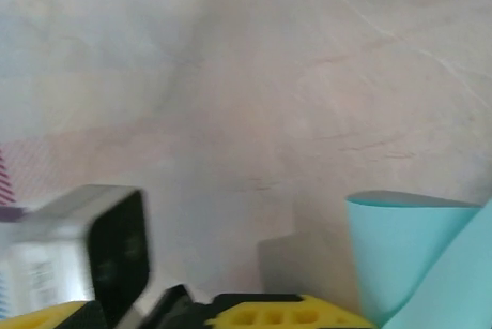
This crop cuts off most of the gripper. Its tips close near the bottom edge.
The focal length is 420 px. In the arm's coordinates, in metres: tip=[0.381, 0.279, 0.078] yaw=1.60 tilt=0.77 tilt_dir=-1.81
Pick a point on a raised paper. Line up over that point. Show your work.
Raised paper: pixel (458, 268)
Where the gripper would land: (429, 230)
Gap right in the image ≈ 0.011 m
Gap up in the image ≈ -0.009 m
Image right, in the arm's axes = (cos(yaw), sin(yaw)) = (cos(1.60), sin(1.60)) = (-0.029, 1.000)
Image up, in the arm's axes = (-sin(yaw), cos(yaw)) = (-1.000, -0.029)
Move = gap right × image right + gap up × image up = 0.011 × (-0.029, 1.000) + (-0.009) × (-1.000, -0.029) = (0.009, 0.011) m
Target = tip + move = (0.381, 0.279) + (0.009, 0.011) = (0.390, 0.290) m
Length of the move = √(0.009² + 0.011²) = 0.014 m
Lined up already (within 0.02 m)? 0.014 < 0.02, so yes
